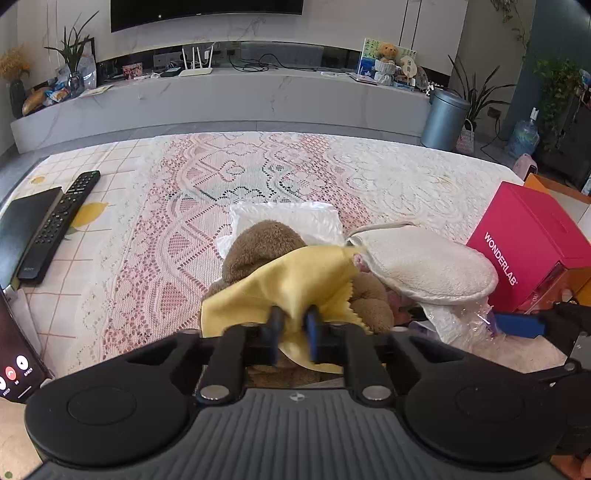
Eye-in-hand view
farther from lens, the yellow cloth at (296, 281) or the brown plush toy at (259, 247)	brown plush toy
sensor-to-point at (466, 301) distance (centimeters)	16.9
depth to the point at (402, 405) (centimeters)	5.5
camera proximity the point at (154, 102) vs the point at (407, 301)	point at (407, 301)
